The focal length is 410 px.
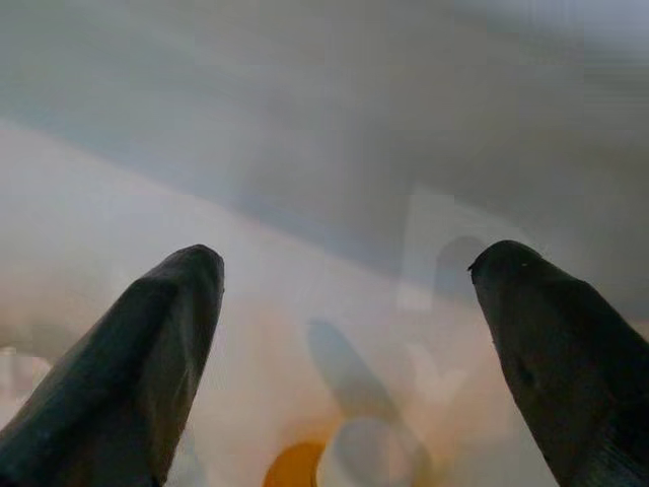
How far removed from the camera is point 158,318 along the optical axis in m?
0.064

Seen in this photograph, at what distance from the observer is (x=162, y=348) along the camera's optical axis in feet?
0.208

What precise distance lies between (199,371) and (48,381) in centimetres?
3.0

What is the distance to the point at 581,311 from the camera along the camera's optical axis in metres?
0.068

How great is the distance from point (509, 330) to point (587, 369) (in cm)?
2.2

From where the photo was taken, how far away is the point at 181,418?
73 millimetres

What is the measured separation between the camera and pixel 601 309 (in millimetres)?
68

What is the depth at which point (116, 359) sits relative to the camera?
0.189ft

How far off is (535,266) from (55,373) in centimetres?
8.4

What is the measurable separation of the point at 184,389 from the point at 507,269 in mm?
68

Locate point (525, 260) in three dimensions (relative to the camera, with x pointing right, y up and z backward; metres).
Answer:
(0.042, -0.004, -0.085)

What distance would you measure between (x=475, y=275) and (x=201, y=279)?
62 millimetres

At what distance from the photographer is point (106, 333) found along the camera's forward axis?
62 mm

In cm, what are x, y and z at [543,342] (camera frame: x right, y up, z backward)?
(3.9, -1.8, -7.3)

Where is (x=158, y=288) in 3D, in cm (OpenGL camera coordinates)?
(-2.8, -0.8, -7.0)

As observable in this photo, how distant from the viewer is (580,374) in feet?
0.210

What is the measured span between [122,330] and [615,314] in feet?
0.255

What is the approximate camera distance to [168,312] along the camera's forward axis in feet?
0.217
